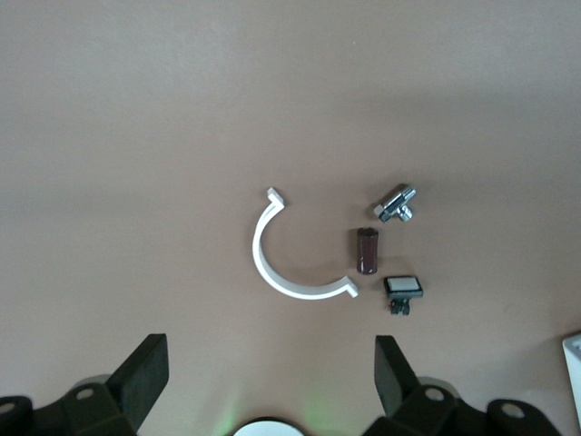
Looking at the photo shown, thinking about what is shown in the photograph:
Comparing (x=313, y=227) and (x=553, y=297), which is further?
(x=553, y=297)

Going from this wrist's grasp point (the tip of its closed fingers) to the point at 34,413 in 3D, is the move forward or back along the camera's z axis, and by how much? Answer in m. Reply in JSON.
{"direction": "back", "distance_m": 0.063}

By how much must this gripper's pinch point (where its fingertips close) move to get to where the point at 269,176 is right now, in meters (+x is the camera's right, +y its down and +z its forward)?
(-0.022, -0.122, 0.305)

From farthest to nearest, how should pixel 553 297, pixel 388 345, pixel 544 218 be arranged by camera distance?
1. pixel 553 297
2. pixel 544 218
3. pixel 388 345

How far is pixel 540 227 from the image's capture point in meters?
0.49

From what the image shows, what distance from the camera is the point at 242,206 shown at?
1.597 ft

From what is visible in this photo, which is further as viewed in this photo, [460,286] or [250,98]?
[460,286]

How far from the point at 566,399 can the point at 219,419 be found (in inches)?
24.37

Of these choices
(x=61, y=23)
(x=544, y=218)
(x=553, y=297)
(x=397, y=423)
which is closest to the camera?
(x=397, y=423)

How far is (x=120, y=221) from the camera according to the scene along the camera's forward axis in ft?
1.64

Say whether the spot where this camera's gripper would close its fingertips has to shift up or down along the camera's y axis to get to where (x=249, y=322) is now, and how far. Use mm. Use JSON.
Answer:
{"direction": "down", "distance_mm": 98}

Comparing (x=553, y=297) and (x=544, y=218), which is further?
(x=553, y=297)

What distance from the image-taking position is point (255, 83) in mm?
425

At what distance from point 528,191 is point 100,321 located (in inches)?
26.39

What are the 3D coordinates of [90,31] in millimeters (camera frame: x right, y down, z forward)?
(-236, -222, 406)

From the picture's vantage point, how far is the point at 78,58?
41.7cm

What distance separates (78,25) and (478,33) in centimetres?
46.2

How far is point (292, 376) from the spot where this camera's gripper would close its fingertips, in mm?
486

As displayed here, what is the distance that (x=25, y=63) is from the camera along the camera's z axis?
0.42 metres

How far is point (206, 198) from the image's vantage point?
483 millimetres

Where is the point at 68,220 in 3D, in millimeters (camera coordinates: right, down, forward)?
(-322, -2, 500)

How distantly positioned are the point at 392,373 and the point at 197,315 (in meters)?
0.48

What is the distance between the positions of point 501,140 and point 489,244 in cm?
14.9

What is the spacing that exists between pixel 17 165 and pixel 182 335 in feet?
1.11

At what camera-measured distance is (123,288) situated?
542 mm

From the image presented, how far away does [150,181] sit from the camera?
0.47 metres

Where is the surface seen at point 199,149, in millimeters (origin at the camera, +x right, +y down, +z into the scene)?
(-122, -94, 457)
